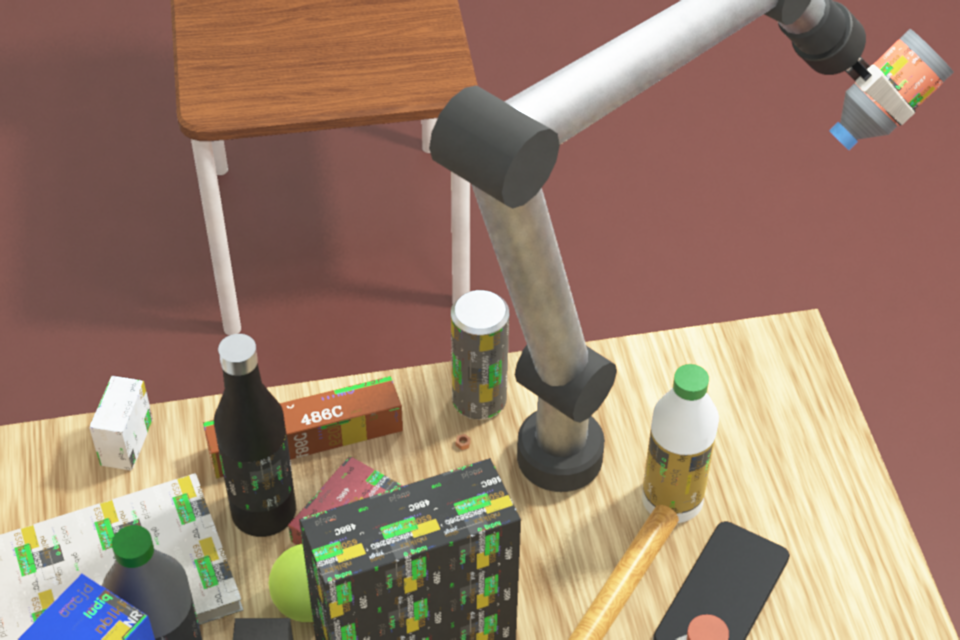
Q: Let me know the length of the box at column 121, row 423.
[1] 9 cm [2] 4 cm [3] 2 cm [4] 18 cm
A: [1] 9 cm
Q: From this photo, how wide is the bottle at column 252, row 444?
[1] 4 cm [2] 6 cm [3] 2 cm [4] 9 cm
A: [2] 6 cm
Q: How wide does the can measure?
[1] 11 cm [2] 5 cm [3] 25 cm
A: [2] 5 cm
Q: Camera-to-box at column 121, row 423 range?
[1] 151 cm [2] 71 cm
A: [1] 151 cm
